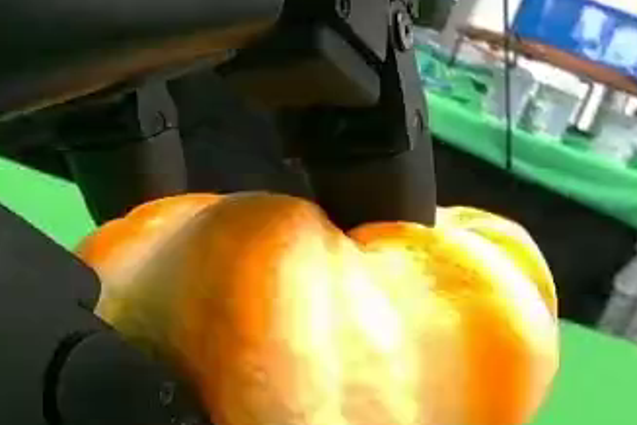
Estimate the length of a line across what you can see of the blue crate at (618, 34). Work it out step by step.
True size ≈ 6.9 cm
Edges: (598, 65), (620, 9)
Apparent size = sqrt((620 - 598)^2 + (65 - 9)^2) = 60 px
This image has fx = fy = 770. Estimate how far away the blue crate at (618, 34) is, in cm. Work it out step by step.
Distance = focal length * true size / apparent size = 770 * 6.9 / 60 = 88.5 cm
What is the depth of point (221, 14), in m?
0.080
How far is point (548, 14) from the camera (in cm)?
93.7
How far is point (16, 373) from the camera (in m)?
0.089
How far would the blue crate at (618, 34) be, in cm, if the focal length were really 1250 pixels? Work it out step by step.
Distance = focal length * true size / apparent size = 1250 * 6.9 / 60 = 143.8 cm
